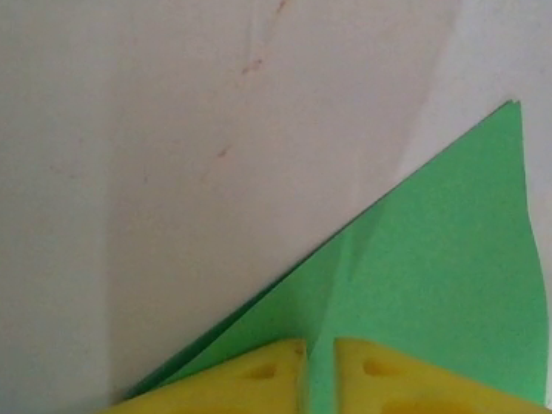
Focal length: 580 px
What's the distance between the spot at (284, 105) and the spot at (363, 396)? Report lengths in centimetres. Going straight from the spot at (284, 105) to the spot at (363, 396) covers 4.0 cm.
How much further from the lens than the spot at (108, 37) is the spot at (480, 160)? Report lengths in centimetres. Along the depth axis, the spot at (480, 160) lies beyond the spot at (108, 37) by 5.4 cm.
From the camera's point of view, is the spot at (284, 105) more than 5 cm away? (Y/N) Y
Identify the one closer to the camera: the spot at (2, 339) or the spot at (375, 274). Between the spot at (2, 339) and the spot at (375, 274), the one that comes first in depth is the spot at (2, 339).
